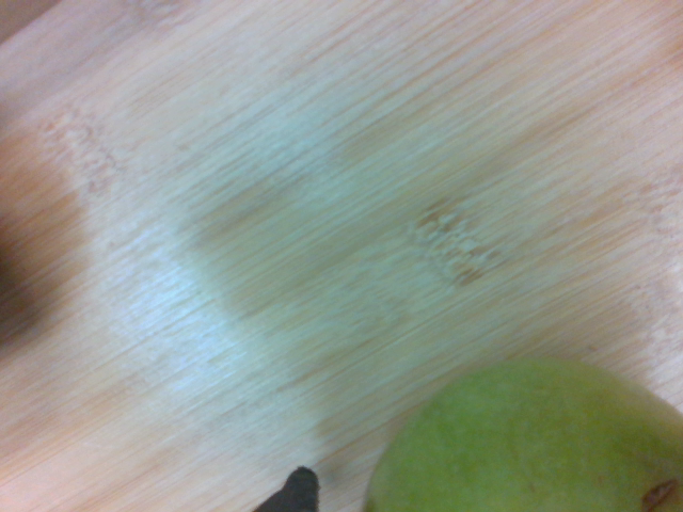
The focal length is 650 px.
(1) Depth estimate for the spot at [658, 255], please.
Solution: roughly 5.2 inches
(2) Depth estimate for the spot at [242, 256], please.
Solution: roughly 5.3 inches
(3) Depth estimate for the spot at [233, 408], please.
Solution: roughly 5.6 inches
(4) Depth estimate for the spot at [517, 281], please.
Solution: roughly 5.2 inches
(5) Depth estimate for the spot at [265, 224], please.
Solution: roughly 5.2 inches
